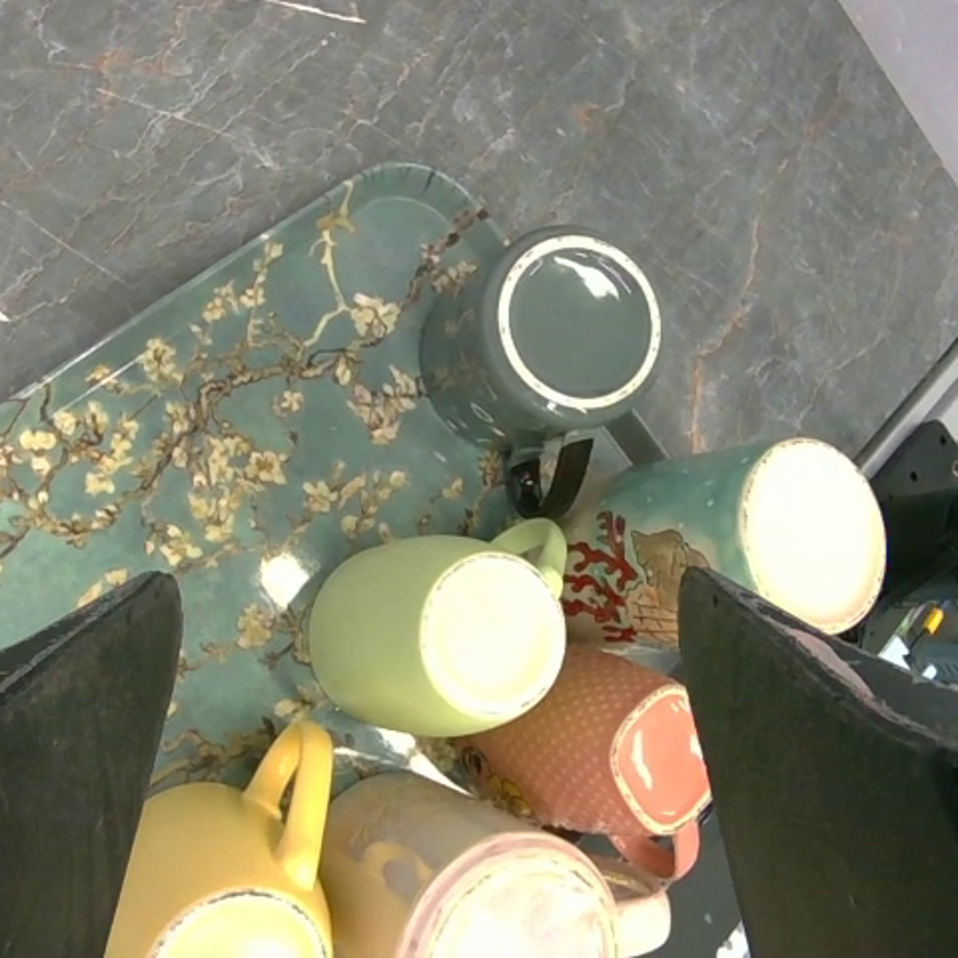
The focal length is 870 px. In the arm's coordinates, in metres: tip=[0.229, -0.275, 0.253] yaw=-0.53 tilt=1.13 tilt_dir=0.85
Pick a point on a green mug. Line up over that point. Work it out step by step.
Green mug: pixel (438, 617)
Spot straight below the gripper: (220, 638)
Gap right in the image ≈ 0.057 m
Gap up in the image ≈ 0.003 m
Image right, in the arm's axes = (cos(yaw), sin(yaw)) = (cos(-0.53), sin(-0.53)) = (0.863, -0.506)
Image up, in the arm's axes = (-sin(yaw), cos(yaw)) = (0.506, 0.863)
Move = gap right * image right + gap up * image up = 0.057 * (0.863, -0.506) + 0.003 * (0.506, 0.863) = (0.051, -0.026) m
Target = tip + move = (0.229, -0.275) + (0.051, -0.026) = (0.280, -0.301) m
Length of the move = sqrt(0.051^2 + (-0.026)^2) = 0.057 m
Lined up already (within 0.02 m)? 0.057 >= 0.02, so no
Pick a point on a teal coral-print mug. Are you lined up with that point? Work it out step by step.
Teal coral-print mug: pixel (761, 513)
Spot straight below the gripper: (220, 638)
Gap right in the image ≈ 0.169 m
Gap up in the image ≈ 0.041 m
Image right, in the arm's axes = (cos(yaw), sin(yaw)) = (cos(-0.53), sin(-0.53)) = (0.863, -0.506)
Image up, in the arm's axes = (-sin(yaw), cos(yaw)) = (0.506, 0.863)
Move = gap right * image right + gap up * image up = 0.169 * (0.863, -0.506) + 0.041 * (0.506, 0.863) = (0.167, -0.050) m
Target = tip + move = (0.229, -0.275) + (0.167, -0.050) = (0.396, -0.325) m
Length of the move = sqrt(0.167^2 + (-0.050)^2) = 0.174 m
Lined up (within 0.02 m)? 0.174 >= 0.02, so no
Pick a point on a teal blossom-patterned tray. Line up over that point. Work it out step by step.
Teal blossom-patterned tray: pixel (226, 450)
Spot straight below the gripper: (220, 638)
Gap right in the image ≈ -0.002 m
Gap up in the image ≈ 0.081 m
Image right, in the arm's axes = (cos(yaw), sin(yaw)) = (cos(-0.53), sin(-0.53)) = (0.863, -0.506)
Image up, in the arm's axes = (-sin(yaw), cos(yaw)) = (0.506, 0.863)
Move = gap right * image right + gap up * image up = -0.002 * (0.863, -0.506) + 0.081 * (0.506, 0.863) = (0.039, 0.071) m
Target = tip + move = (0.229, -0.275) + (0.039, 0.071) = (0.268, -0.204) m
Length of the move = sqrt(0.039^2 + 0.071^2) = 0.081 m
Lined up already (within 0.02 m)? 0.081 >= 0.02, so no
